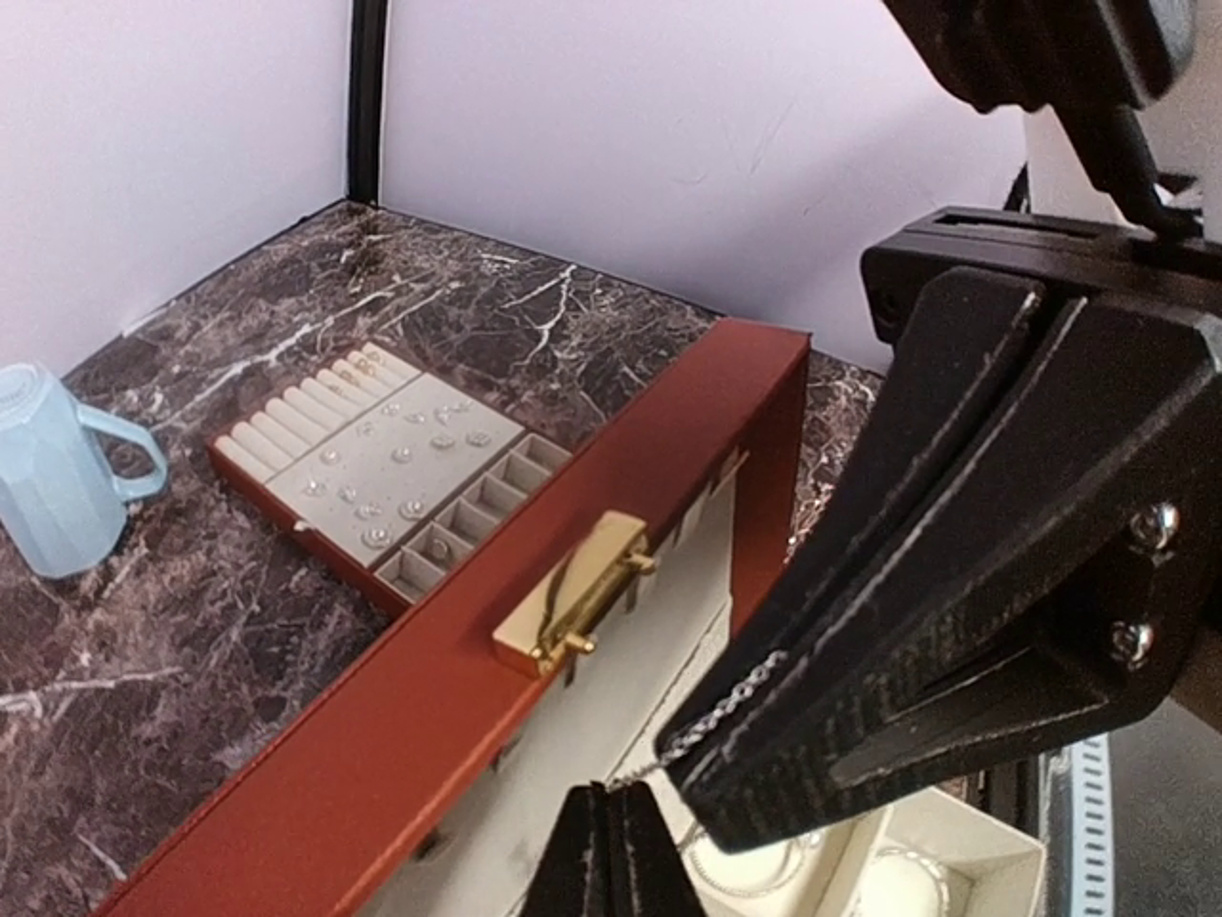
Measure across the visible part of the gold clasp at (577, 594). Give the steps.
Actual span ≈ 1.1 cm
Edges: (553, 571), (602, 618)
Span in pixels = √((602 - 553)² + (618 - 571)²) = 68 px
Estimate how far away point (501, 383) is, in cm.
49.2
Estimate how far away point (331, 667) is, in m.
0.31
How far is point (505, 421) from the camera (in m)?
0.43
